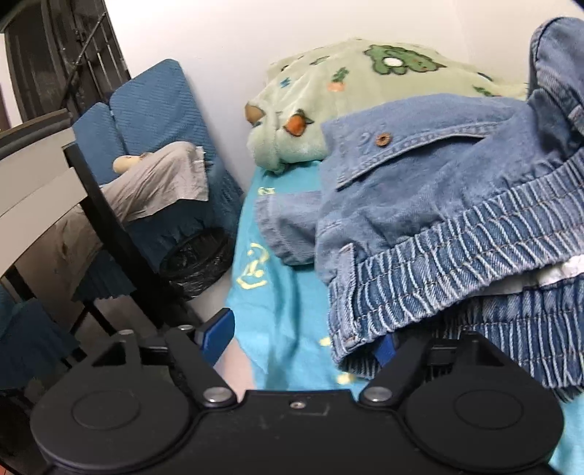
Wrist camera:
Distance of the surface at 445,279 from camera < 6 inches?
Yes
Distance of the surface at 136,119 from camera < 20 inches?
No
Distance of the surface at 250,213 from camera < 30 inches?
Yes
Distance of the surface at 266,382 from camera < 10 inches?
Yes
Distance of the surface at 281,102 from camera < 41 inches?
Yes
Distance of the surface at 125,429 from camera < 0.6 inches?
No
